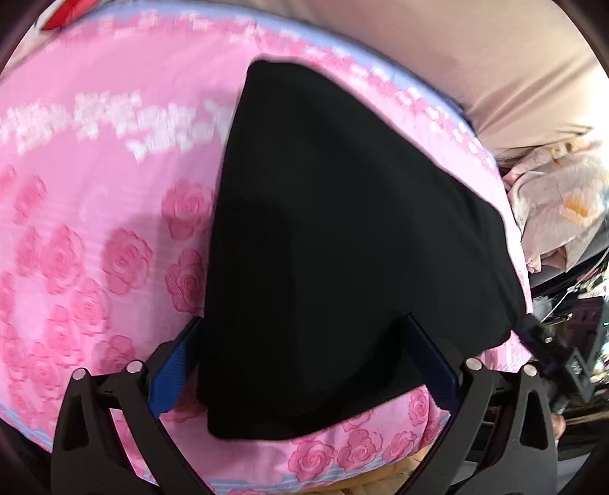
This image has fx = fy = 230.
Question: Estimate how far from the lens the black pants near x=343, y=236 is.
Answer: ~11.6 centimeters.

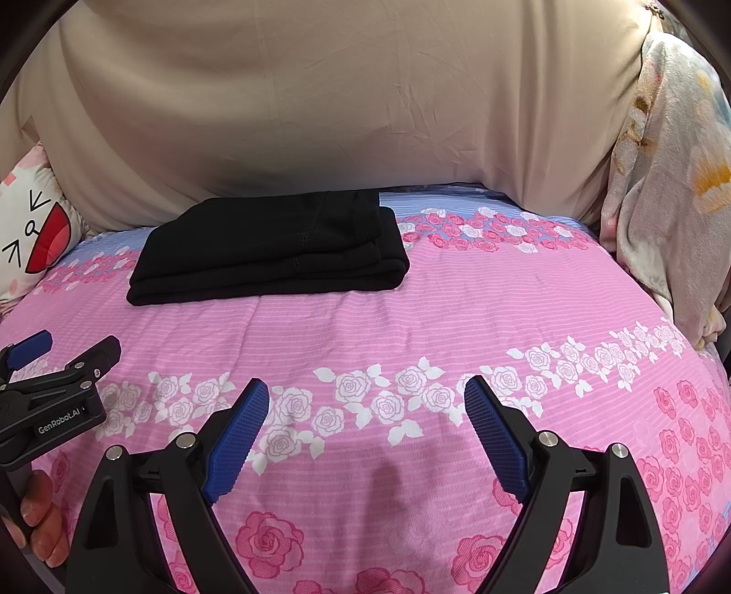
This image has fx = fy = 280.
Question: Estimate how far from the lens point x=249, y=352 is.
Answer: ~20.3 centimeters.

